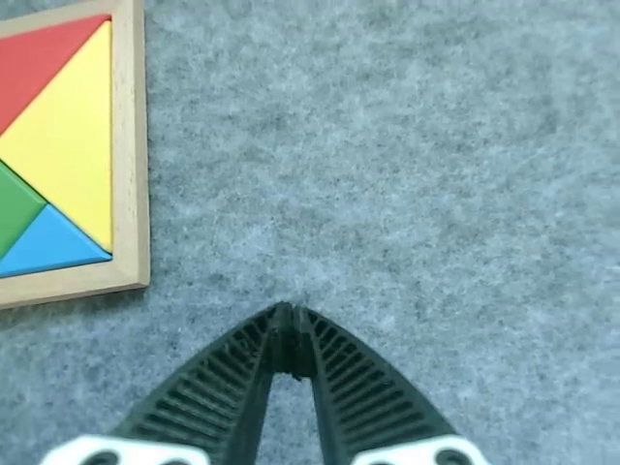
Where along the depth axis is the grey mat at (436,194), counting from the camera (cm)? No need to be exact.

15

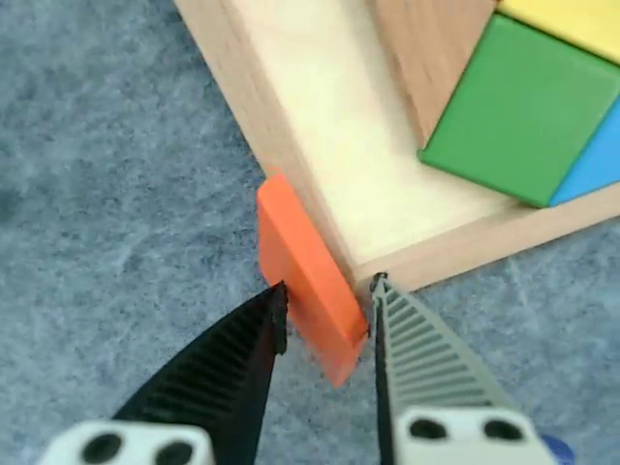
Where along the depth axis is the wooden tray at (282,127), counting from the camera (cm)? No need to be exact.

10

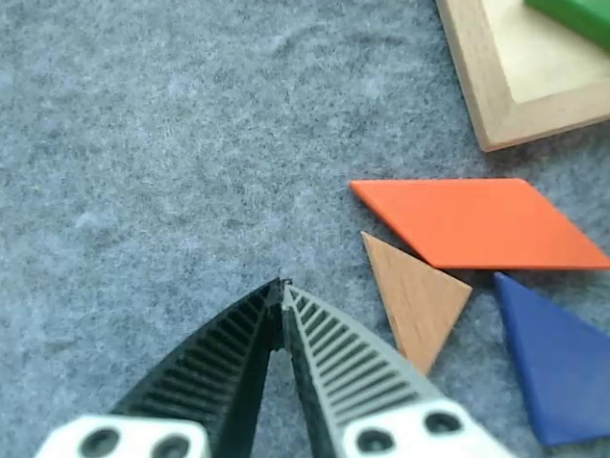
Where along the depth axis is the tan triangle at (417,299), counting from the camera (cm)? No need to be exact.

12

